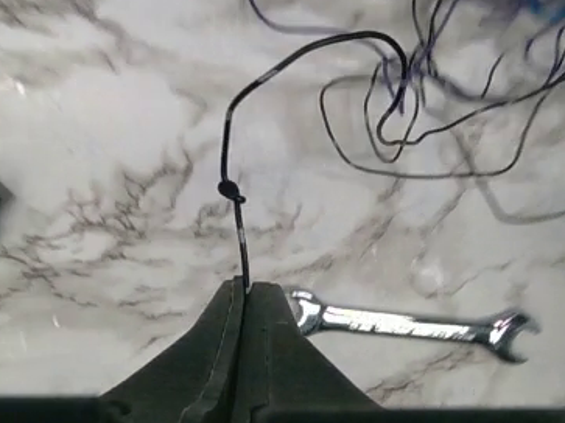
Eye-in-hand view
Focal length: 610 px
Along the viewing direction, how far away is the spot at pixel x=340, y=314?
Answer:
About 302 millimeters.
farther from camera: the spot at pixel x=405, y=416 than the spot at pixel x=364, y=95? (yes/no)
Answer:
No.
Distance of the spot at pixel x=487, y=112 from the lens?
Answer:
About 312 millimeters.
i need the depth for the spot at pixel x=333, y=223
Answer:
About 297 millimeters.
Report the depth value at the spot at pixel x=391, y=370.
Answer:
About 314 millimeters.
